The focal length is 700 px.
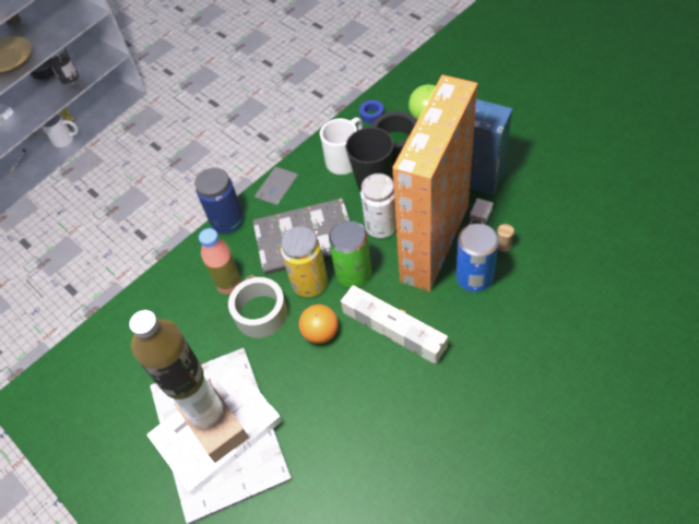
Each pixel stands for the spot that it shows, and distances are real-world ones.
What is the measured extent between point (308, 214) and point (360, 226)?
0.191 metres

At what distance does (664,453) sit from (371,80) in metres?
1.707

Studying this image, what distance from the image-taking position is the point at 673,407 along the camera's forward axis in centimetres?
109.9

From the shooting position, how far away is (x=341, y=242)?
46.52 inches

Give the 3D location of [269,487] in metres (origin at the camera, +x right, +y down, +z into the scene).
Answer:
(-0.124, 0.347, 1.083)

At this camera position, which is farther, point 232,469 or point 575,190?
point 575,190

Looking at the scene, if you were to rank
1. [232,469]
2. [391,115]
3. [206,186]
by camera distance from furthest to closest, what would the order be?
1. [391,115]
2. [206,186]
3. [232,469]

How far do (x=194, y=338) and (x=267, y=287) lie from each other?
0.156m

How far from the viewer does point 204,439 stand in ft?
3.460

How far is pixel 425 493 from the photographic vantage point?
1061 mm

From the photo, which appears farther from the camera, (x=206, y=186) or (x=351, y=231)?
(x=206, y=186)

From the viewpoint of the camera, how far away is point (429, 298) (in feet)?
4.092

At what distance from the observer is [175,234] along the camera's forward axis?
2148 mm

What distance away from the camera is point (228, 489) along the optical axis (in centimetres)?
107.9

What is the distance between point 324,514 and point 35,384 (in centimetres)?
56.2

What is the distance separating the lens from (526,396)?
113.0cm

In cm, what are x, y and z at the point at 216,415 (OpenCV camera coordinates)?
(-19.8, 22.9, 105.0)
